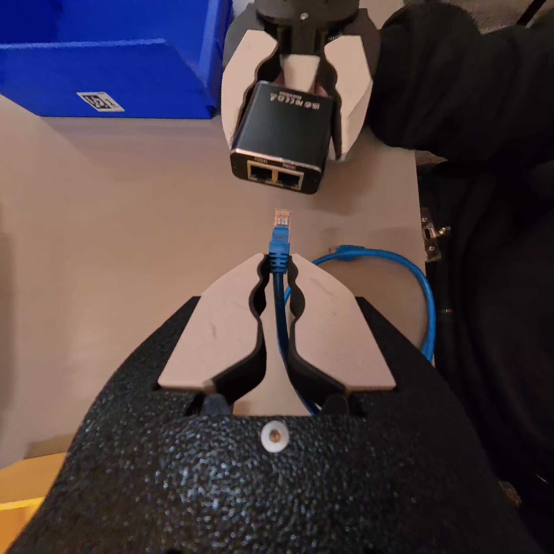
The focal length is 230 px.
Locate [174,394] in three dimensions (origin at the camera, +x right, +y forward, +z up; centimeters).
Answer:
(-2.7, 6.1, -3.1)

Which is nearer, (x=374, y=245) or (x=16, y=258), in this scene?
(x=374, y=245)

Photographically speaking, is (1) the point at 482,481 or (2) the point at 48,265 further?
(2) the point at 48,265

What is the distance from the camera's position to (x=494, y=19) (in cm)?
101.7

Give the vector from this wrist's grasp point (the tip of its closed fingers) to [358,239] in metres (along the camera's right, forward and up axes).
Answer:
(0.093, 0.123, 0.033)

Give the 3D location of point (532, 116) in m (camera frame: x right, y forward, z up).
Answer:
(0.252, 0.229, 0.158)

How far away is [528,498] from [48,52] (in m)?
0.696

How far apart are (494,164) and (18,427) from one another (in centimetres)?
68.2

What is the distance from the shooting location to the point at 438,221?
31.3 cm

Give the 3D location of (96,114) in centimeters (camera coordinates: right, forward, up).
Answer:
(-24.6, 31.7, 22.1)

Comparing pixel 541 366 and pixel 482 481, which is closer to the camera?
pixel 482 481

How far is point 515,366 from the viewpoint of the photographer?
0.227 metres

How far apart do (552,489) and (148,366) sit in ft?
1.333

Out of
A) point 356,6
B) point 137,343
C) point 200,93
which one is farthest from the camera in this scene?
point 137,343

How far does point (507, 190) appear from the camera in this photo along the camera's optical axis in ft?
0.899

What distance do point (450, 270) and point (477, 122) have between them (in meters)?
0.158

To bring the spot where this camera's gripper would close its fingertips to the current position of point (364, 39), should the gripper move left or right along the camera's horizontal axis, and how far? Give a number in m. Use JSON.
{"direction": "right", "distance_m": 0.059}

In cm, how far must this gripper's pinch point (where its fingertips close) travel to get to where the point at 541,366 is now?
26.8

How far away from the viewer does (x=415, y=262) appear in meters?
0.255

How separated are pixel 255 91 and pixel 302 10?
8.3 cm

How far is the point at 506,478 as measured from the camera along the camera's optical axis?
0.283 meters

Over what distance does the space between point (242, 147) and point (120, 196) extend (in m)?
0.268

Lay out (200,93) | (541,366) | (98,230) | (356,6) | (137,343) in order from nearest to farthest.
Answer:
(356,6), (541,366), (200,93), (137,343), (98,230)

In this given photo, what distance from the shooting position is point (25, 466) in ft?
0.843

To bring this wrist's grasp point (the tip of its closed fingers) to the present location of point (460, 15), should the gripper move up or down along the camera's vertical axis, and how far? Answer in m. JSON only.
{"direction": "up", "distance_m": 0.222}

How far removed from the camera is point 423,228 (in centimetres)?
30.8

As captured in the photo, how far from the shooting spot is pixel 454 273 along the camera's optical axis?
0.924 ft
